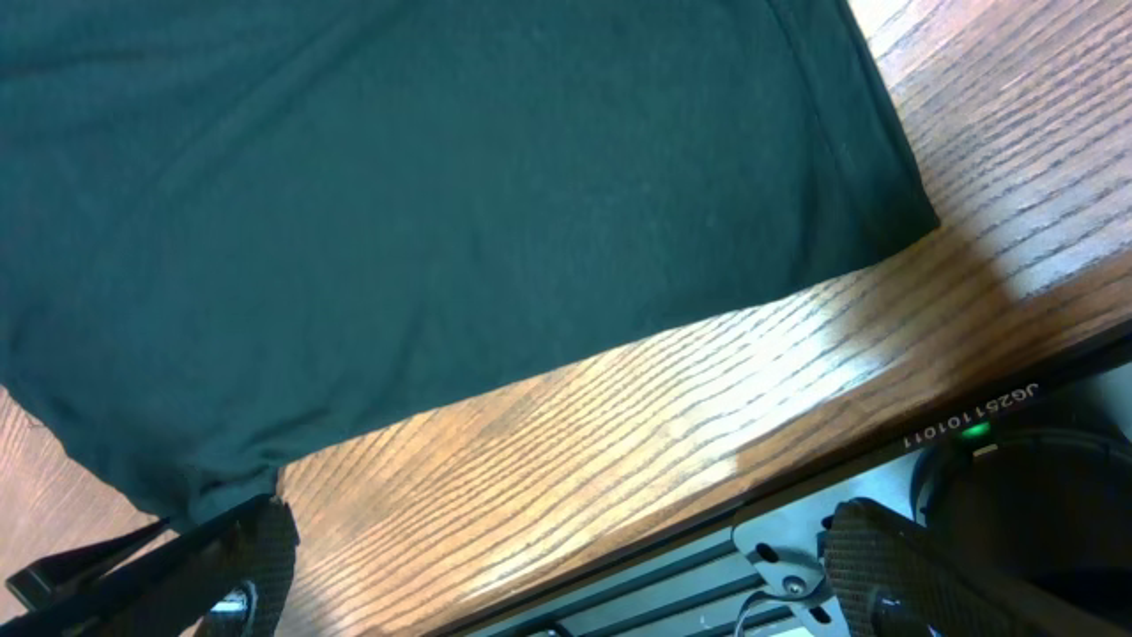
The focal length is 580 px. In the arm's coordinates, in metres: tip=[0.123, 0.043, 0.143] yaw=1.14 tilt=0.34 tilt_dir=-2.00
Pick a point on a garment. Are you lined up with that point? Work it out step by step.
Garment: at (359, 204)
Where the gripper would land: (692, 253)
Offset right in the picture ≈ -0.160 m
Offset up in the picture ≈ 0.004 m
Picture right, in the arm's axes = (cos(yaw), sin(yaw)) = (cos(1.14), sin(1.14)) = (0.418, 0.909)
Picture up, in the arm's axes = (-sin(yaw), cos(yaw)) = (-0.909, 0.418)
Move = offset right · picture right + offset up · picture up = -0.160 · (0.418, 0.909) + 0.004 · (-0.909, 0.418) = (-0.071, -0.144) m
Target = tip + move = (0.123, 0.043) + (-0.071, -0.144) = (0.052, -0.101) m
Length of the move = √((-0.071)² + (-0.144)²) = 0.161 m
Lined up (within 0.02 m)? 0.161 ≥ 0.02, so no
